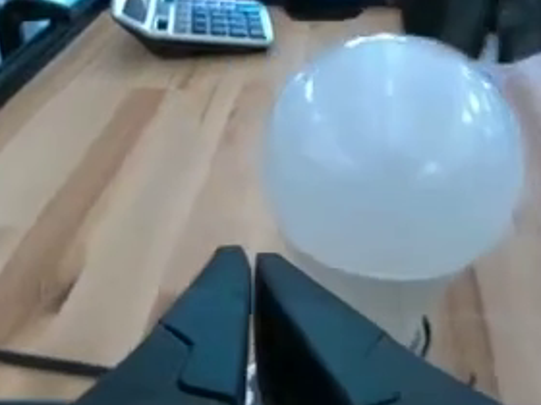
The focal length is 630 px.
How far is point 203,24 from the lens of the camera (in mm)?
556

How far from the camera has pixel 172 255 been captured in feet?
1.08

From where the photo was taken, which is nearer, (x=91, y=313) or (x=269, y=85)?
(x=91, y=313)

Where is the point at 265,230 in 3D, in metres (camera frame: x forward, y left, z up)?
(0.347, 0.004, -0.015)

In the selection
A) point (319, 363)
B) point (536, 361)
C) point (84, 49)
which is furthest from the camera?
point (84, 49)

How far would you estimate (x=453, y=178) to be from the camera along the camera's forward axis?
0.14 meters

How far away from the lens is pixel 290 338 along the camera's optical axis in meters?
0.08

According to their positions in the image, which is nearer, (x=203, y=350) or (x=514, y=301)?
(x=203, y=350)

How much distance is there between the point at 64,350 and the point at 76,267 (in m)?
0.06

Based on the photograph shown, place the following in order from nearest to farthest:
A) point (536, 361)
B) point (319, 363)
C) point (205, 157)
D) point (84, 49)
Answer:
1. point (319, 363)
2. point (536, 361)
3. point (205, 157)
4. point (84, 49)

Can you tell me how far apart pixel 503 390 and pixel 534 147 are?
206 millimetres

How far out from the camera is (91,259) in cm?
32.6

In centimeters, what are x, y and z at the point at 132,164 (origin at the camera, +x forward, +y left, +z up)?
(40.3, 9.1, 2.5)

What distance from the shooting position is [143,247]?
33.4 centimetres

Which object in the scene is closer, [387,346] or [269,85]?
[387,346]

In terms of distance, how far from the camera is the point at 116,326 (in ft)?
0.94

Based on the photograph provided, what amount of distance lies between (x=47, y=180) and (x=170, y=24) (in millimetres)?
221

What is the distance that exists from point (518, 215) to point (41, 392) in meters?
0.26

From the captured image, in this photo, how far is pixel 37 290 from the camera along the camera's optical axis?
1.002ft

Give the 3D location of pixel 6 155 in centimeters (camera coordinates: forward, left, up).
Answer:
(41.4, 18.3, 3.3)

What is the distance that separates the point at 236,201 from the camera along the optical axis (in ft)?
1.21

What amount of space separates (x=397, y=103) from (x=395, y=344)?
0.243ft

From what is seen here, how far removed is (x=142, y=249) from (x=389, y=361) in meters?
0.28
